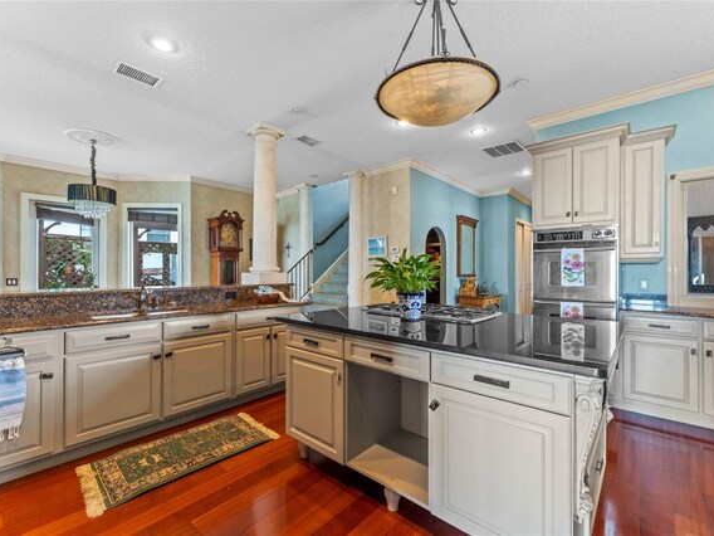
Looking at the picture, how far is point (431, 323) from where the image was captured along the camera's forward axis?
1.94 meters

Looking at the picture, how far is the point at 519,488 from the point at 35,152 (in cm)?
688

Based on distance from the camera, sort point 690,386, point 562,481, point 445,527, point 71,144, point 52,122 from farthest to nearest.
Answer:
point 71,144, point 52,122, point 690,386, point 445,527, point 562,481

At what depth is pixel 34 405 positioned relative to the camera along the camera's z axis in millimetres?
2049

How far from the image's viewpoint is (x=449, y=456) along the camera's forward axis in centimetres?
149

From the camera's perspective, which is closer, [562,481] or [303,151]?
[562,481]

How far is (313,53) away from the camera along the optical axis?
2616 millimetres

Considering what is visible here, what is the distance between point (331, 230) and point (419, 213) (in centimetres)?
352

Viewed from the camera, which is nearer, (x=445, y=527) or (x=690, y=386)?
(x=445, y=527)

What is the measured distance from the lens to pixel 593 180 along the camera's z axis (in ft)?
9.99

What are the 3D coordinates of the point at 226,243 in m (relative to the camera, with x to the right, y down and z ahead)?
(-2.49, -0.47, 6.34)

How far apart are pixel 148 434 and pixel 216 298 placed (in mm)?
1382

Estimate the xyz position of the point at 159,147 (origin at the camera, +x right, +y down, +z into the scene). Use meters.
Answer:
(-2.80, -1.70, 4.68)

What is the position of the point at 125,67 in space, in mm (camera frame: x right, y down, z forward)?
(-1941, -1679, 2772)

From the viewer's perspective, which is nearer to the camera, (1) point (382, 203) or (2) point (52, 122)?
(2) point (52, 122)

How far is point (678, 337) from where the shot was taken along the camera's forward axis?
270cm

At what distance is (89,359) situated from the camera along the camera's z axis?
225 cm

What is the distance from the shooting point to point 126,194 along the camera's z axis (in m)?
6.12

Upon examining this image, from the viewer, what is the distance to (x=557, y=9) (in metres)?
2.14

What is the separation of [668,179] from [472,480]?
3446mm

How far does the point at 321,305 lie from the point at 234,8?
475 cm

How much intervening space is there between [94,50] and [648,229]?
16.0 ft

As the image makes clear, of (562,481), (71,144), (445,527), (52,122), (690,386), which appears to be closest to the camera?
(562,481)
